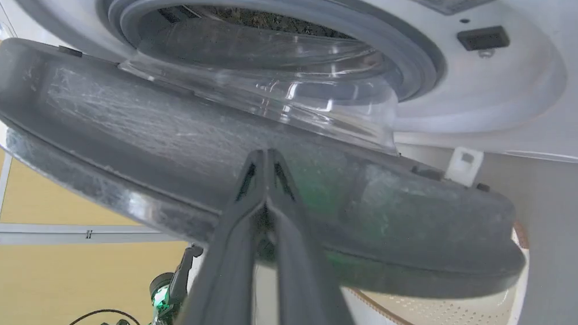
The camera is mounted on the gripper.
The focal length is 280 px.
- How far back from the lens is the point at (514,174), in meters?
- 0.54 m
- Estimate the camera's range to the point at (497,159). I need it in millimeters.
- 557 mm
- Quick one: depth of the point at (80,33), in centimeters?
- 27 cm
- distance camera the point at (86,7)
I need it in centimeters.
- 21 cm
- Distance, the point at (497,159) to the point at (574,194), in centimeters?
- 12 cm
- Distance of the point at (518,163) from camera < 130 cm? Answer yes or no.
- Yes
